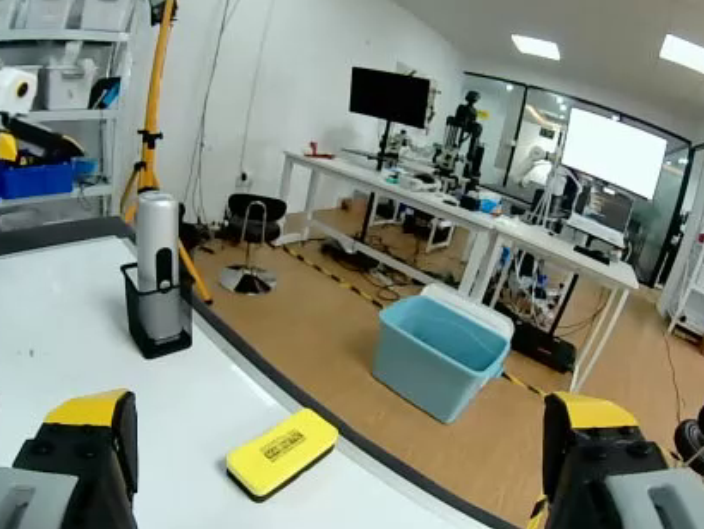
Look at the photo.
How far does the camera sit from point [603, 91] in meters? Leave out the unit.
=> 3.95
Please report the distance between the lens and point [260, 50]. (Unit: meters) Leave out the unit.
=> 2.52
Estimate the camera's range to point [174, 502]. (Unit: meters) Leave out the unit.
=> 0.23
